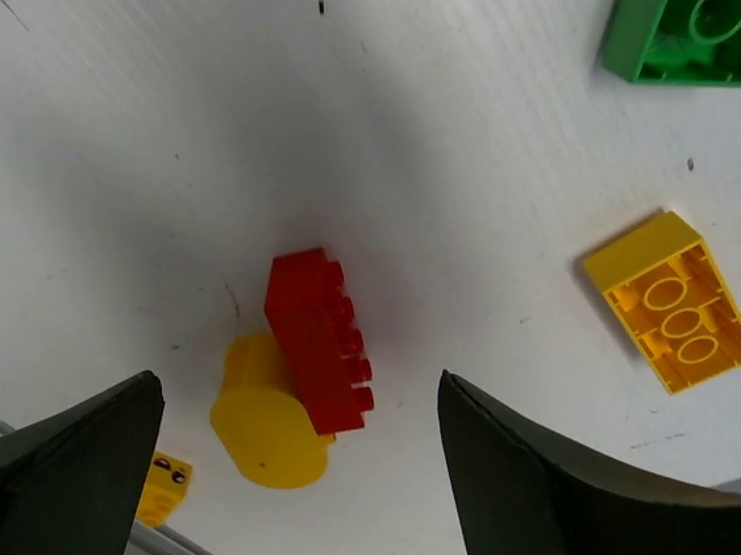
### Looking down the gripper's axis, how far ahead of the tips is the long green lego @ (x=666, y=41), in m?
0.057 m

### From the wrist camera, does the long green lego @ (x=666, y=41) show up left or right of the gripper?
right

